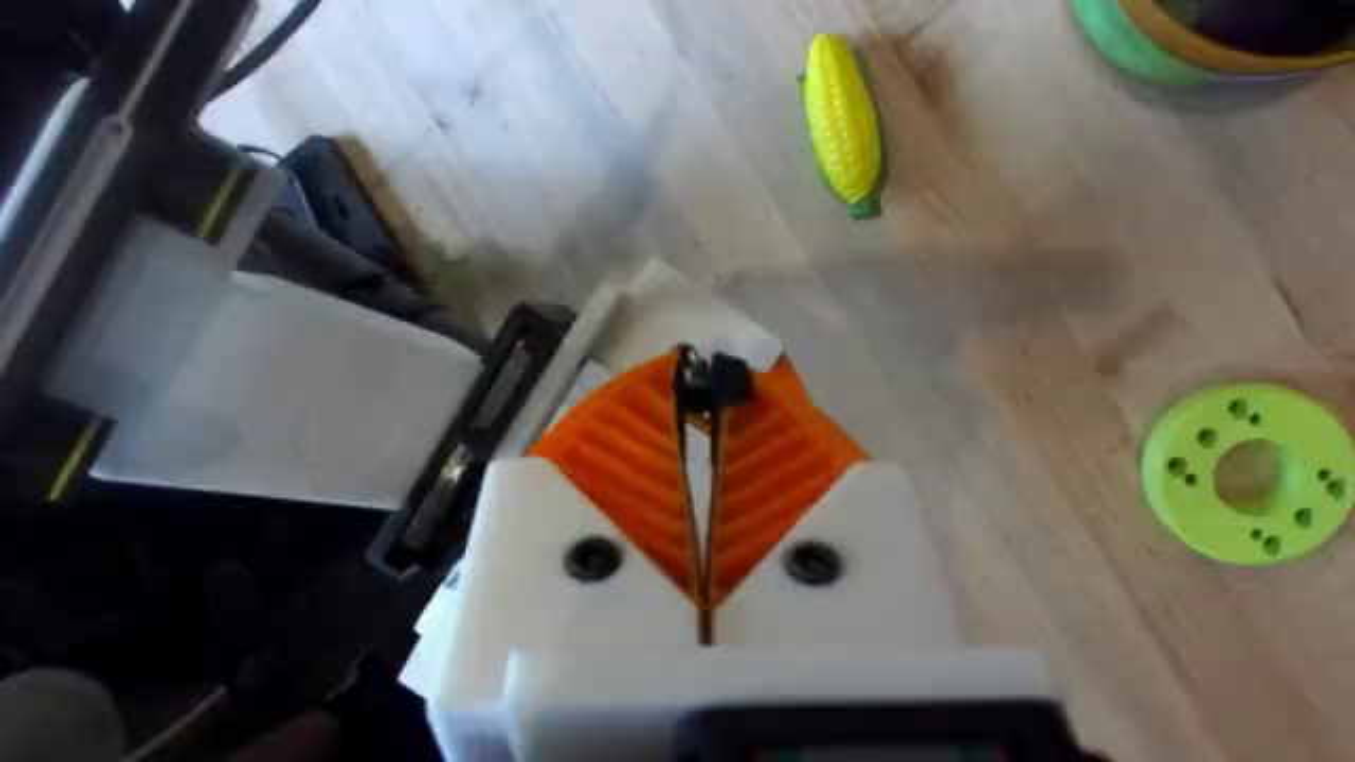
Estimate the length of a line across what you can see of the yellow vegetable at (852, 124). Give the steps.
Physical size ≈ 3.5 cm
Endpoints: (810, 135), (880, 118)
Apparent size = sqrt((880 - 810)^2 + (135 - 118)^2) = 72 px
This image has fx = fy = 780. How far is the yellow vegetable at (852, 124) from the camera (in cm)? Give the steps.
Depth = focal length * physical size / apparent size = 780 * 3.5 / 72 = 37.9 cm
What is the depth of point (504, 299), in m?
0.457
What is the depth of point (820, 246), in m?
0.425
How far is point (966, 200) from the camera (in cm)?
41.2
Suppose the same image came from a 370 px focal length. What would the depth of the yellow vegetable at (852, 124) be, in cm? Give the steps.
Depth = focal length * physical size / apparent size = 370 * 3.5 / 72 = 18.0 cm
